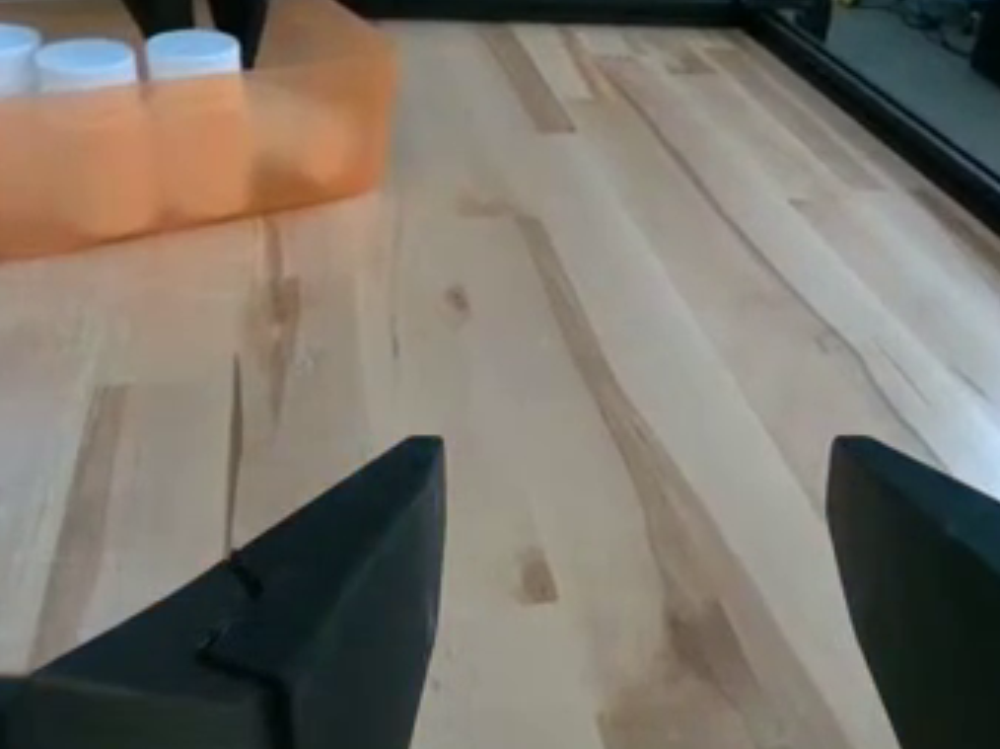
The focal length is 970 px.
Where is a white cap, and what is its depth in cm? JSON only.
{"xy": [78, 63], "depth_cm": 36.0}
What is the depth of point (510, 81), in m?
0.598
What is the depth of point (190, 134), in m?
0.380
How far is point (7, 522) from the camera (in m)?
0.265
